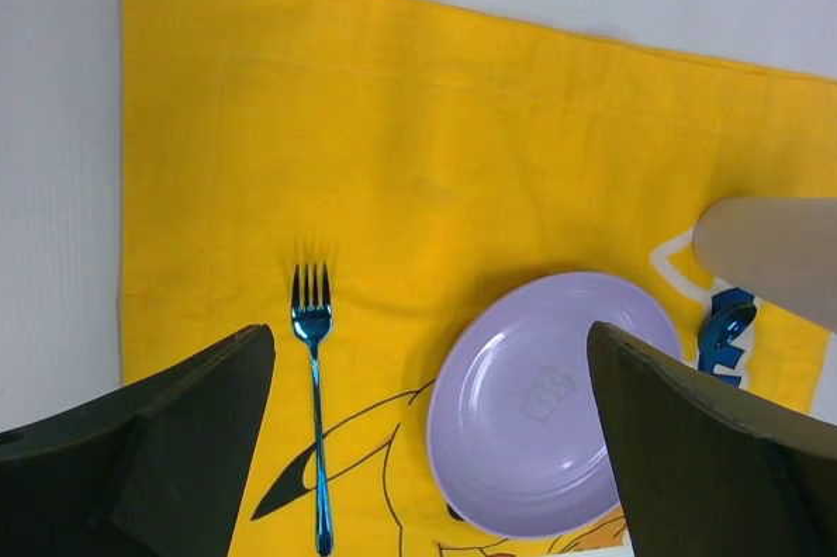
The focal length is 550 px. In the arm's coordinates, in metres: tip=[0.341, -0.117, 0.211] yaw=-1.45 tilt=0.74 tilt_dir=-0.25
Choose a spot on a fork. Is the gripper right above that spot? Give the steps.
Fork: at (312, 317)
Spot straight below the gripper: (330, 240)
Error right in the picture ≈ -0.012 m
Error up in the picture ≈ -0.047 m
Picture right, in the arm's axes = (cos(yaw), sin(yaw)) = (cos(-1.45), sin(-1.45)) = (0.121, -0.993)
Picture up, in the arm's axes = (-sin(yaw), cos(yaw)) = (0.993, 0.121)
Move = error right * picture right + error up * picture up = -0.012 * (0.121, -0.993) + (-0.047) * (0.993, 0.121) = (-0.048, 0.006) m
Target = tip + move = (0.341, -0.117) + (-0.048, 0.006) = (0.293, -0.111) m
Distance to move = sqrt((-0.048)^2 + 0.006^2) = 0.048 m
Lined up (within 0.02 m)? 0.048 >= 0.02, so no
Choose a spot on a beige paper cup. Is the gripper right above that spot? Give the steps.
Beige paper cup: at (794, 251)
Spot straight below the gripper: (330, 240)
Error right in the picture ≈ 0.277 m
Error up in the picture ≈ -0.009 m
Picture right, in the arm's axes = (cos(yaw), sin(yaw)) = (cos(-1.45), sin(-1.45)) = (0.121, -0.993)
Picture up, in the arm's axes = (-sin(yaw), cos(yaw)) = (0.993, 0.121)
Move = error right * picture right + error up * picture up = 0.277 * (0.121, -0.993) + (-0.009) * (0.993, 0.121) = (0.025, -0.276) m
Target = tip + move = (0.341, -0.117) + (0.025, -0.276) = (0.366, -0.393) m
Distance to move = sqrt(0.025^2 + (-0.276)^2) = 0.277 m
Lined up (within 0.02 m)? 0.277 >= 0.02, so no
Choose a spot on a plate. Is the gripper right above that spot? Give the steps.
Plate: at (516, 443)
Spot straight below the gripper: (330, 240)
Error right in the picture ≈ 0.128 m
Error up in the picture ≈ -0.155 m
Picture right, in the arm's axes = (cos(yaw), sin(yaw)) = (cos(-1.45), sin(-1.45)) = (0.121, -0.993)
Picture up, in the arm's axes = (-sin(yaw), cos(yaw)) = (0.993, 0.121)
Move = error right * picture right + error up * picture up = 0.128 * (0.121, -0.993) + (-0.155) * (0.993, 0.121) = (-0.138, -0.146) m
Target = tip + move = (0.341, -0.117) + (-0.138, -0.146) = (0.203, -0.263) m
Distance to move = sqrt((-0.138)^2 + (-0.146)^2) = 0.201 m
Lined up (within 0.02 m)? 0.201 >= 0.02, so no
